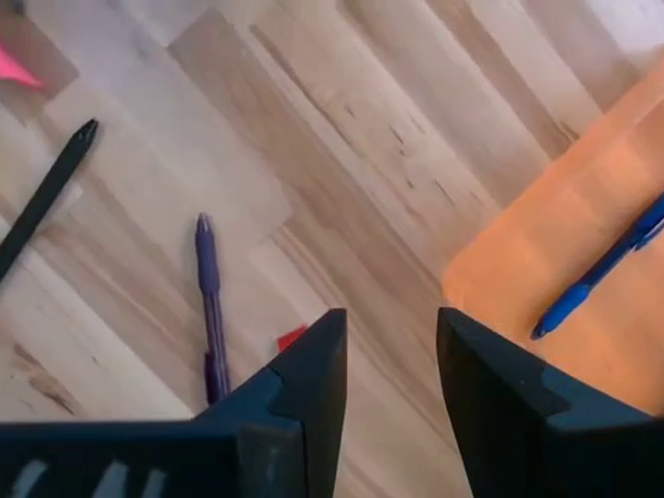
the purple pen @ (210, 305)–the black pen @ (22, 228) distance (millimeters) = 112
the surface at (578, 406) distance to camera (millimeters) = 60
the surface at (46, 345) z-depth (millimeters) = 268
